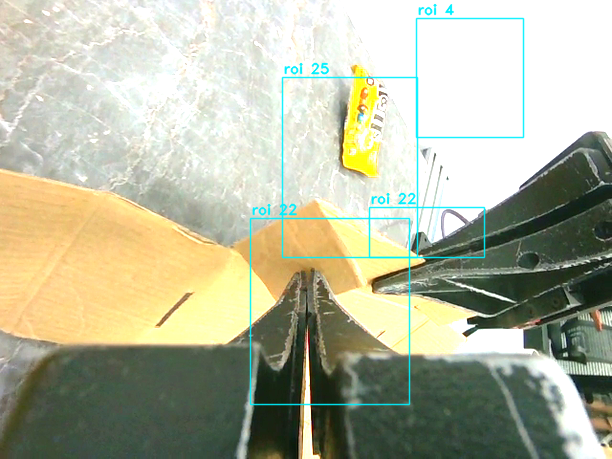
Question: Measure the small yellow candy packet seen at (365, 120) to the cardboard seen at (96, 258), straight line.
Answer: Straight line: 14 inches.

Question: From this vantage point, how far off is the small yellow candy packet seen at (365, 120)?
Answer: That's 18 inches.

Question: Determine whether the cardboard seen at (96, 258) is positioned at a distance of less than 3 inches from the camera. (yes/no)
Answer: No.

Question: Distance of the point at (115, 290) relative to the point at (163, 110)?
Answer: It comes to 6 inches.

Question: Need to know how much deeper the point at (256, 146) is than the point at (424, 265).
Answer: Roughly 5 inches.

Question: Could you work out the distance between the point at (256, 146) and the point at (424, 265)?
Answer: About 8 inches apart.

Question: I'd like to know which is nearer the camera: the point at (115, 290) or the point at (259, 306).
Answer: The point at (115, 290) sits closer.

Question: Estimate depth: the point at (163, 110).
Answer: That's 10 inches.

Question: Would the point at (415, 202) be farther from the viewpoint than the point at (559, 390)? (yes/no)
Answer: Yes.

